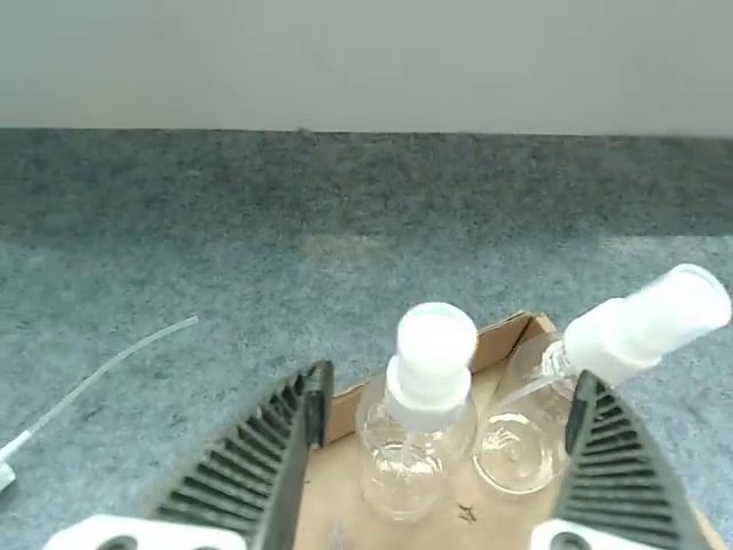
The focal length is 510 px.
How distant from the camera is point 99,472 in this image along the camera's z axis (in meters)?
0.24

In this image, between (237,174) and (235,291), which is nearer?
(235,291)

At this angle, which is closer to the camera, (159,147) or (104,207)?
(104,207)

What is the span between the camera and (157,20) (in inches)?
11.96

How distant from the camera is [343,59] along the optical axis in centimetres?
32.7

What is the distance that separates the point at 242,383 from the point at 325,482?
0.221 feet

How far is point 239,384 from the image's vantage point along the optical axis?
0.27 metres

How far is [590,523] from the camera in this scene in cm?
8.0

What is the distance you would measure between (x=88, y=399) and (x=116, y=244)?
0.10 metres

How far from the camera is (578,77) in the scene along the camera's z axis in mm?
342

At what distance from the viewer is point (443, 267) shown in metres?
0.31

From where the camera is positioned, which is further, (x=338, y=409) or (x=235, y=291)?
(x=235, y=291)

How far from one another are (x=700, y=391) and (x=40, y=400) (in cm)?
33.9

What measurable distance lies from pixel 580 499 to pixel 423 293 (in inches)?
8.57

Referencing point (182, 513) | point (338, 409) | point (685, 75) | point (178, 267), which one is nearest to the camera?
point (182, 513)

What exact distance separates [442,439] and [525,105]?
284 millimetres

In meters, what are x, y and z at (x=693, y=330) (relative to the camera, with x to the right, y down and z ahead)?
(0.076, 0.013, 0.125)

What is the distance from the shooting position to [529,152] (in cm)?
37.1

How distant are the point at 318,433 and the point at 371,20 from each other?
264 mm

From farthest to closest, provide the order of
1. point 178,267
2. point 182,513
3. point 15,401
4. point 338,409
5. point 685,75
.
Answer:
point 685,75 > point 178,267 > point 15,401 > point 338,409 > point 182,513

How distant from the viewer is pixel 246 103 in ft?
1.16

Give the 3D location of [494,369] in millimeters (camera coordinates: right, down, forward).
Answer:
(60, 50, 274)

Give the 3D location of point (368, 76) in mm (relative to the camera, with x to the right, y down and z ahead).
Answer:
(-8, -130, 338)
